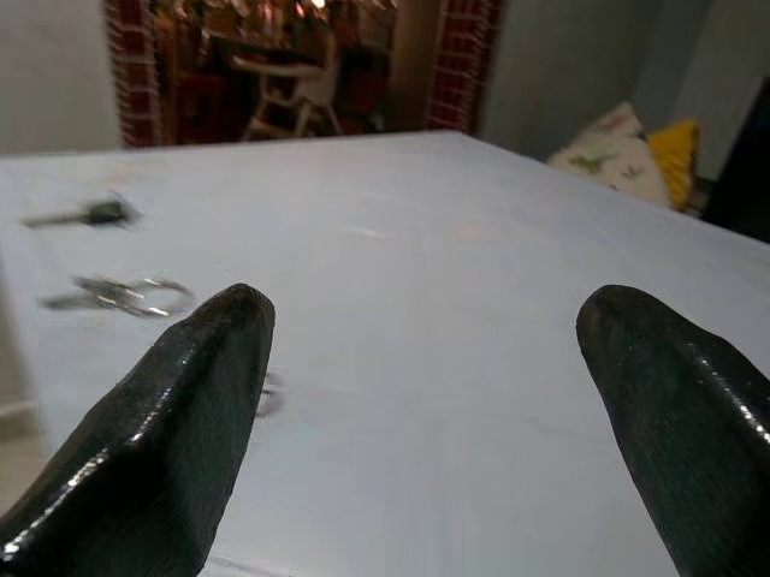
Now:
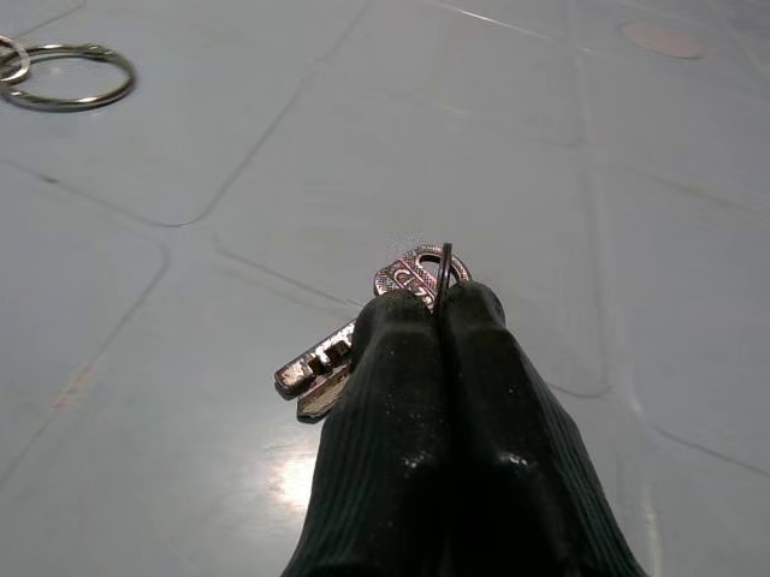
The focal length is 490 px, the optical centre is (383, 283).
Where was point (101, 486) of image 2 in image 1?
[256, 432]
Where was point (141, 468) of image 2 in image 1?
[267, 426]
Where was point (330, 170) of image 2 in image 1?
[307, 319]
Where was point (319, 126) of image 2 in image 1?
[297, 300]
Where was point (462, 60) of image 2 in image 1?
[362, 255]
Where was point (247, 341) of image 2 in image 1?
[292, 386]
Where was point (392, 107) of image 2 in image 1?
[330, 285]
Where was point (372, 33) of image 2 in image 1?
[312, 247]
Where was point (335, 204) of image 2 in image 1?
[313, 333]
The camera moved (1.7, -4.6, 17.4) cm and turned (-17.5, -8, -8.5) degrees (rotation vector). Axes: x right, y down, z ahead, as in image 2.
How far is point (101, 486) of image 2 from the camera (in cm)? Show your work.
Match in image 1: (256, 432)
Lens distortion: small
With the camera's turn undone = (256, 432) rotated by (17.5, 8, 8.5) degrees = (322, 262)
Disparity in y = 262 - 486 = -224 px
Pixels from centre = 262 - 283 = -21 px
Depth = (focal length * move down - pixels from centre * move ahead) / disparity = (490 * (-4.6) - (-21) * 17.4) / (-224) = (-2254 - (-365.4)) / (-224) = -1888.6 / (-224) = 8.4 cm
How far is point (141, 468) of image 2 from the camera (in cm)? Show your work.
Match in image 1: (267, 426)
Lens distortion: small
With the camera's turn undone = (267, 426) rotated by (17.5, 8, 8.5) degrees = (333, 259)
Disparity in y = 259 - 468 = -209 px
Pixels from centre = 259 - 283 = -24 px
Depth = (focal length * move down - pixels from centre * move ahead) / disparity = (490 * (-4.6) - (-24) * 17.4) / (-209) = (-2254 - (-417.6)) / (-209) = -1836.4 / (-209) = 8.8 cm
